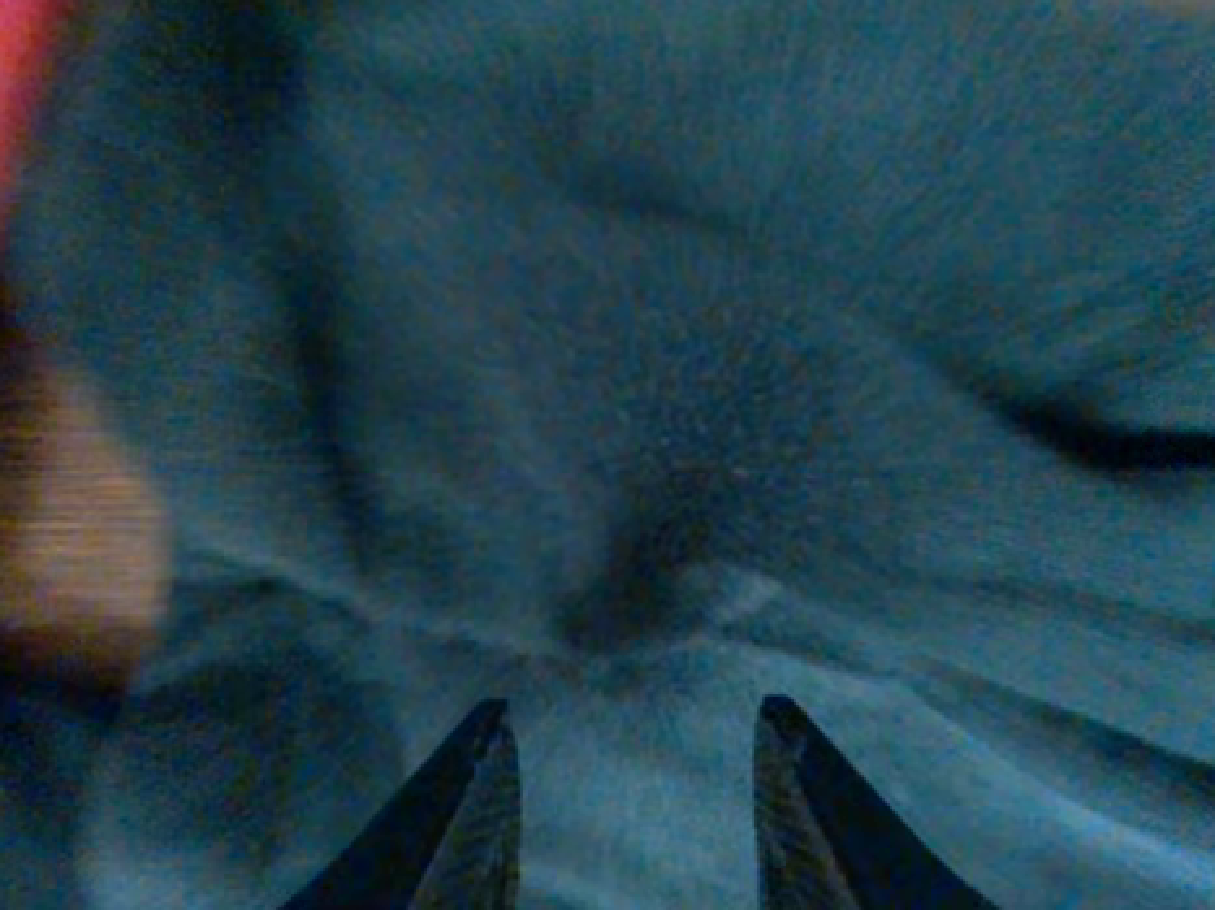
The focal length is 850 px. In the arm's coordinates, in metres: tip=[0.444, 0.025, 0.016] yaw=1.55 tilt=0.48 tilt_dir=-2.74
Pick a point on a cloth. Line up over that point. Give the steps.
Cloth: pixel (729, 339)
Going straight down, the gripper lands at: (674, 675)
Error right in the picture ≈ 0.007 m
Error up in the picture ≈ 0.048 m
Picture right, in the arm's axes = (cos(yaw), sin(yaw)) = (cos(1.55), sin(1.55)) = (0.021, 1.000)
Picture up, in the arm's axes = (-sin(yaw), cos(yaw)) = (-1.000, 0.021)
Move = error right · picture right + error up · picture up = 0.007 · (0.021, 1.000) + 0.048 · (-1.000, 0.021) = (-0.048, 0.008) m
Goal = tip + move = (0.444, 0.025) + (-0.048, 0.008) = (0.396, 0.033) m
Length of the move = √((-0.048)² + 0.008²) = 0.049 m
Lined up to begin with (within 0.02 m)? 0.049 ≥ 0.02, so no
